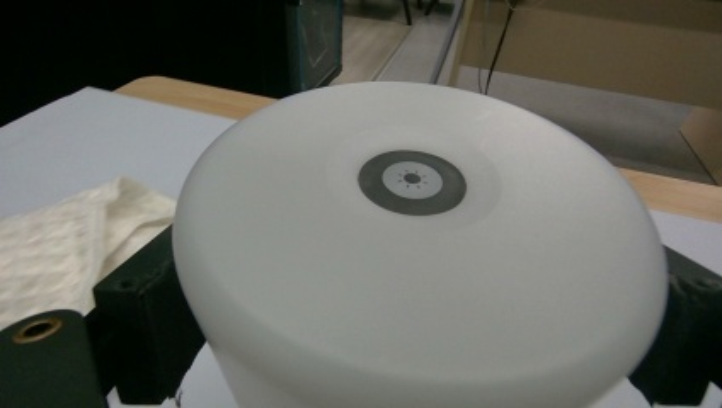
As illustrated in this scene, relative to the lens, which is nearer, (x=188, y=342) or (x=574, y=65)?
(x=188, y=342)

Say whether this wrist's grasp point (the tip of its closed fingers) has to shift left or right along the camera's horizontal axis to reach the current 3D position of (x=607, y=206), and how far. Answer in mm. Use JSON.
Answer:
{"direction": "right", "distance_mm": 42}

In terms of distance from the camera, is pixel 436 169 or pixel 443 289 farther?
pixel 436 169

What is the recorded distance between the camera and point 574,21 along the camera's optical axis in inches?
49.44

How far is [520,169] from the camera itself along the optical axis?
8.4 centimetres

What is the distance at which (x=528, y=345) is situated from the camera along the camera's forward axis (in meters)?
0.06

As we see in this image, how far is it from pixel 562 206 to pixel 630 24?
5.068 feet

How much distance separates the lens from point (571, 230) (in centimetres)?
7.1

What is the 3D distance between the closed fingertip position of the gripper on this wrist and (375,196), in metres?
0.04

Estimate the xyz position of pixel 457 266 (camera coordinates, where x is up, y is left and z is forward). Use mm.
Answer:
(-11, -17, 64)

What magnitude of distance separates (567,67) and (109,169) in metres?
1.50

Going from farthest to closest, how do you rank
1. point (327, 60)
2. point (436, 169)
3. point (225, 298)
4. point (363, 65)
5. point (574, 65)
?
point (363, 65)
point (327, 60)
point (574, 65)
point (436, 169)
point (225, 298)

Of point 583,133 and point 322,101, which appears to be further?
point 583,133

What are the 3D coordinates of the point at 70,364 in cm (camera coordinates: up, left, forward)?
(-2.7, 4.8, 6.1)

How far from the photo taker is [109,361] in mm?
75

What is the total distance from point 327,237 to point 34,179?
0.35m

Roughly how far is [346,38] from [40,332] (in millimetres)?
2901

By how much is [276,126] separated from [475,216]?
0.05 meters

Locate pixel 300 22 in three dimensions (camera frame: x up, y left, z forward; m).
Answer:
(0.695, 0.228, 1.417)

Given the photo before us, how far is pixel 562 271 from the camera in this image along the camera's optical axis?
2.53 inches

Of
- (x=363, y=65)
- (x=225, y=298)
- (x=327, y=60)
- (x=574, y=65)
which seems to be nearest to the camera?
(x=225, y=298)

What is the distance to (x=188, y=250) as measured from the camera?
0.220ft

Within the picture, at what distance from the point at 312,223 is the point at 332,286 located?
0.01 m

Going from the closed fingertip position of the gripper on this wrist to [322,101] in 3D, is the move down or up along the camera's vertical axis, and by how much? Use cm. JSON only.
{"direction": "up", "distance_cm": 3.5}

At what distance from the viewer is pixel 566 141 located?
92mm

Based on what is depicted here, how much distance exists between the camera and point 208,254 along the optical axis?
0.213 ft

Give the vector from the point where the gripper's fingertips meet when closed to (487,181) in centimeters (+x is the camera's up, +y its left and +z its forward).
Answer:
(1.1, -1.9, -3.2)
